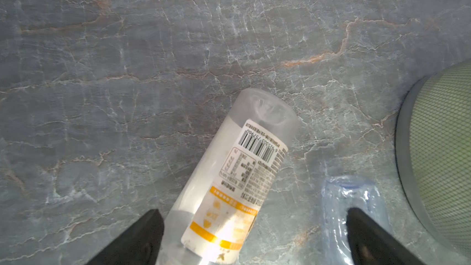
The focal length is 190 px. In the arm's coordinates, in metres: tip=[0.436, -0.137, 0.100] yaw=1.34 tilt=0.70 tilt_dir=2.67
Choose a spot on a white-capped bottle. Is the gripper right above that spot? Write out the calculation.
White-capped bottle: pixel (211, 217)
Going straight down, the gripper lands at: (239, 208)
Error right in the picture ≈ -0.018 m
Error up in the picture ≈ -0.004 m
Picture right, in the arm's axes = (cos(yaw), sin(yaw)) = (cos(1.34), sin(1.34)) = (0.229, 0.973)
Picture up, in the arm's axes = (-sin(yaw), cos(yaw)) = (-0.973, 0.229)
Move = error right × picture right + error up × picture up = -0.018 × (0.229, 0.973) + (-0.004) × (-0.973, 0.229) = (0.000, -0.018) m
Target = tip + move = (0.436, -0.137) + (0.000, -0.018) = (0.436, -0.155) m
Distance to move = √(0.000² + (-0.018)²) = 0.018 m
Lined up (within 0.02 m)? 0.018 < 0.02, so yes
